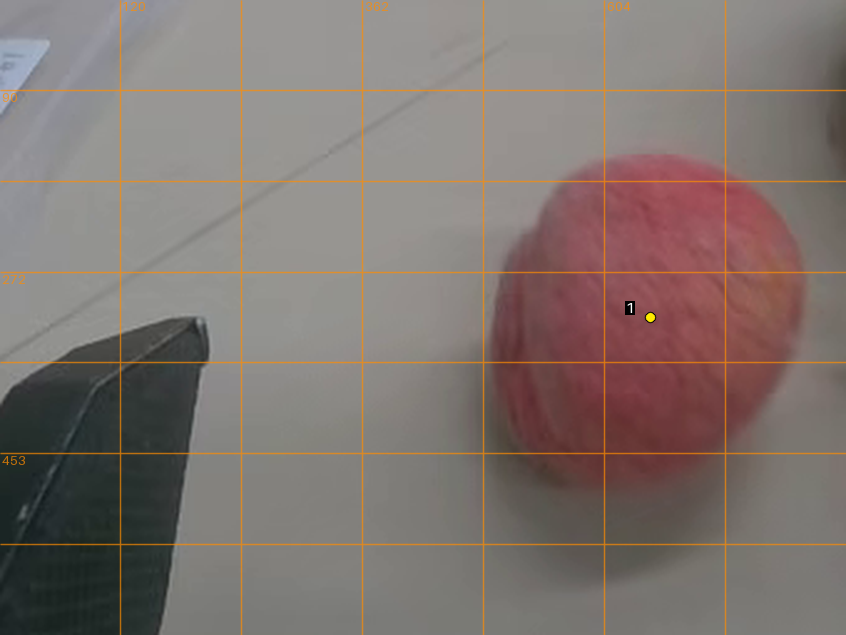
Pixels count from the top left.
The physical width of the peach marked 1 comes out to five centimetres.
